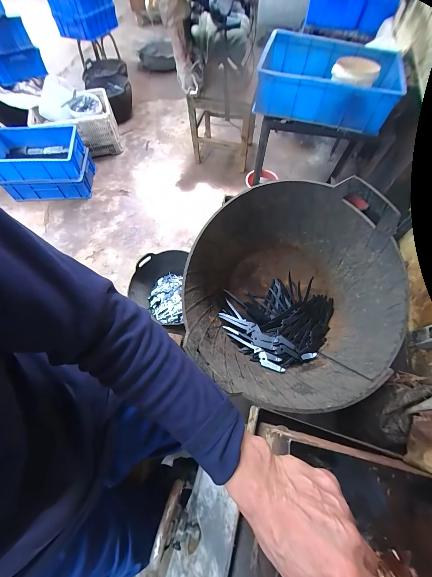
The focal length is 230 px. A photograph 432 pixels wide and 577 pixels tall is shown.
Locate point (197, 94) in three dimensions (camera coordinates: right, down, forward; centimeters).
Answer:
(-11.1, -118.1, 139.1)

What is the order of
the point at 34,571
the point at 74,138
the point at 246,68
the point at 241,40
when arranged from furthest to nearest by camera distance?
the point at 74,138
the point at 246,68
the point at 241,40
the point at 34,571

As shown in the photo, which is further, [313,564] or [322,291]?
[322,291]

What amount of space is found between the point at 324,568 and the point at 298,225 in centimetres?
53.5

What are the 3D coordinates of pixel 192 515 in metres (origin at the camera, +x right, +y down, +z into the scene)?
(-0.043, 0.410, 0.414)

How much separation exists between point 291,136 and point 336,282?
175.2cm

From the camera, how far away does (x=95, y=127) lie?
1731 millimetres

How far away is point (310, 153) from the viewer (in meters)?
1.909

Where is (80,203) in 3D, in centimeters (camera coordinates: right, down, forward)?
(-103.6, -65.3, 174.6)

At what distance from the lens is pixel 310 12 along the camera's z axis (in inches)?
52.55

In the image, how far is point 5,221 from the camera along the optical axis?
0.158 meters

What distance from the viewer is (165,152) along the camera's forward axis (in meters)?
2.023

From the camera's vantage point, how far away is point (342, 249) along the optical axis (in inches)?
20.68

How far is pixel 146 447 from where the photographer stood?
16.91 inches

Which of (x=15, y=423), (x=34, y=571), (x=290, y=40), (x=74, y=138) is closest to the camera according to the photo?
(x=15, y=423)

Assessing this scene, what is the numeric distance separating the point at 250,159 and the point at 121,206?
1.194 m

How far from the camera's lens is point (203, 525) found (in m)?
0.374

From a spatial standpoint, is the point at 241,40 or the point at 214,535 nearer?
the point at 214,535

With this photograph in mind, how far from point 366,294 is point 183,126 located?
2245 mm

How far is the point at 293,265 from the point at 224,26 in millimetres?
1384

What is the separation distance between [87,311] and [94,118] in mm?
2154

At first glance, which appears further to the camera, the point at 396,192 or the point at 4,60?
the point at 4,60

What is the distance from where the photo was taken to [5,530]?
0.623 ft
